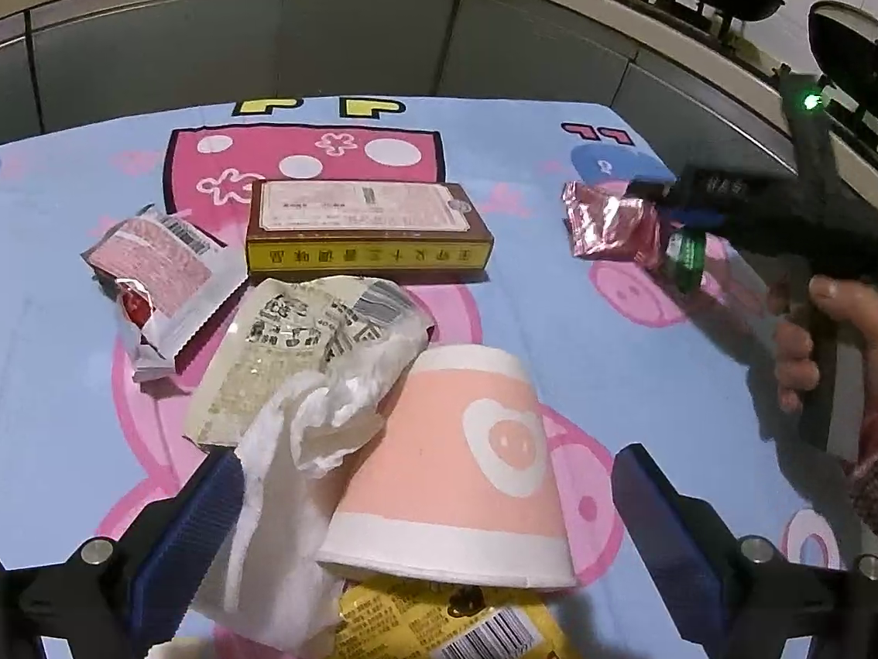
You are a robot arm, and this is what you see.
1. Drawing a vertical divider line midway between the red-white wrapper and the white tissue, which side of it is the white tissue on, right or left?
Right
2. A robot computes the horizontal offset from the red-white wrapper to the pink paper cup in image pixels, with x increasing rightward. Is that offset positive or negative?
Positive
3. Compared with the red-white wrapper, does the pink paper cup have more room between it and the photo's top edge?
Yes
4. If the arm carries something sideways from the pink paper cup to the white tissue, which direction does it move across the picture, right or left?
Left
